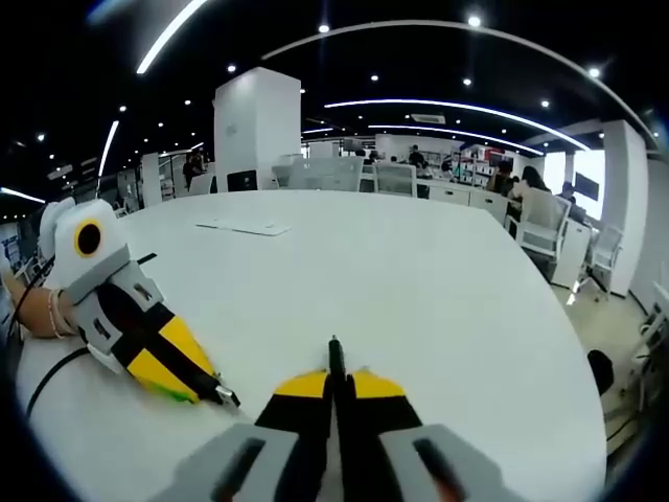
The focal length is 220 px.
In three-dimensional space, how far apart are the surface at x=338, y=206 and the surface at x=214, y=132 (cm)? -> approx. 359.2 cm
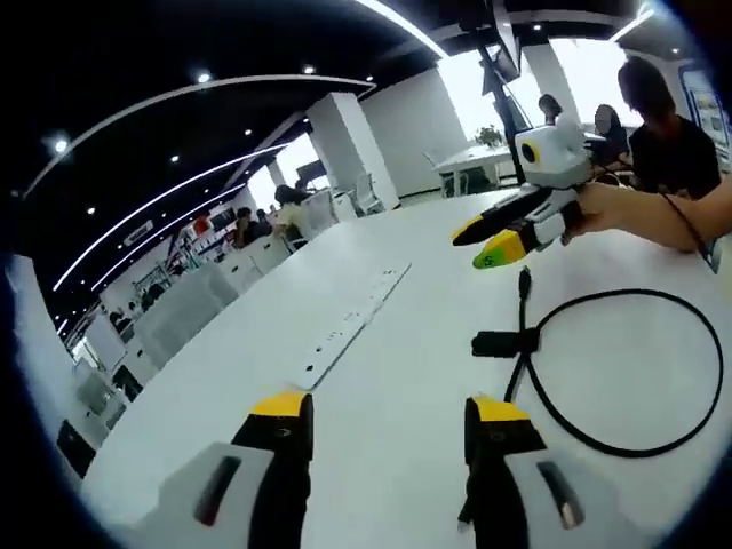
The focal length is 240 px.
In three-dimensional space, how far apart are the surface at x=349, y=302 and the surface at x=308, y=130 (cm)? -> approx. 635.0 cm
